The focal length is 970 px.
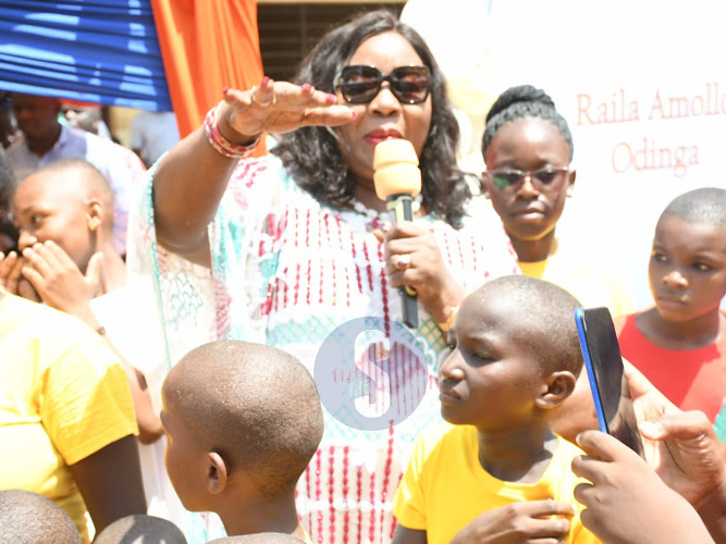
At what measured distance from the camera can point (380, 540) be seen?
2.58 m

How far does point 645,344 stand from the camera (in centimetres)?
328

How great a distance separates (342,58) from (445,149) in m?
0.45

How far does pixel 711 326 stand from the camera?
3290mm

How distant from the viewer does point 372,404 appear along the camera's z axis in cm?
261

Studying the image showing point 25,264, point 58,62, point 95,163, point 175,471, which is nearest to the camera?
point 175,471

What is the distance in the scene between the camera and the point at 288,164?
2.90 metres

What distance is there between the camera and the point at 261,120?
236 centimetres

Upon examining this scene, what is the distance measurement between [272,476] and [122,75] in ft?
7.88

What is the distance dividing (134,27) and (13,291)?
4.12 ft

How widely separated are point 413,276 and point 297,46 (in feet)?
17.2

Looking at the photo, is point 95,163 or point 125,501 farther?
point 95,163

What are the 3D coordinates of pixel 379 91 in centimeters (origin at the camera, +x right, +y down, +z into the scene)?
(5, -53, 285)

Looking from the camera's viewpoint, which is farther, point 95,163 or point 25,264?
point 95,163

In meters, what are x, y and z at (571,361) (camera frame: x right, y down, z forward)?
(0.50, 0.21, 2.29)

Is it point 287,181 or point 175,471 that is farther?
point 287,181

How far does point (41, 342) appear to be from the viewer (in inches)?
95.8

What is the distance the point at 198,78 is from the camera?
391cm

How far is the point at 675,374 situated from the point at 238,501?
170 cm

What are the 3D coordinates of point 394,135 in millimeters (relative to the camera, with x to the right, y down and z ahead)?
(93, -403, 2854)

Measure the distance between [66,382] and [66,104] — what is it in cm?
496

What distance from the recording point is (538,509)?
79.9 inches

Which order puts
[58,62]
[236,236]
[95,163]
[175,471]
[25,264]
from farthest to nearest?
[95,163]
[58,62]
[25,264]
[236,236]
[175,471]
